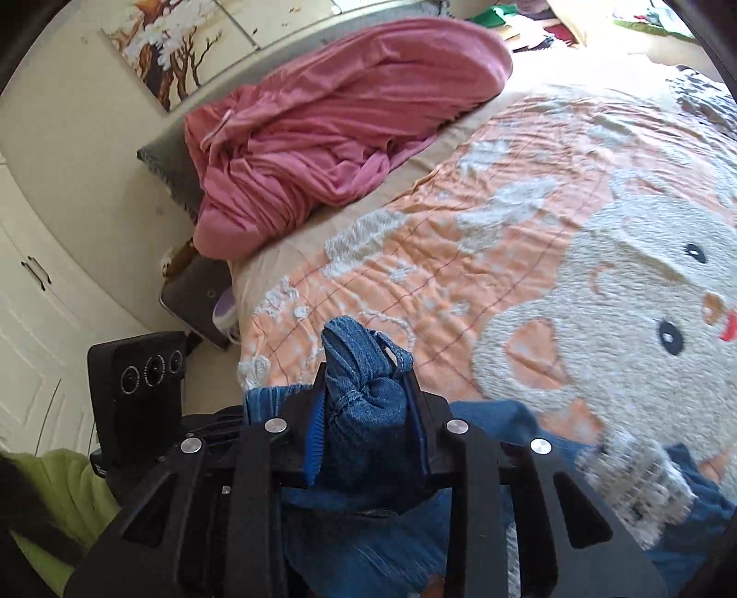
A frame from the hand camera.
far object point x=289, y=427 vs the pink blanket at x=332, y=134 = pink blanket at x=332, y=134
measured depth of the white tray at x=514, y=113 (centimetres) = Not in frame
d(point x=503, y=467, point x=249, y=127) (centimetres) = 74
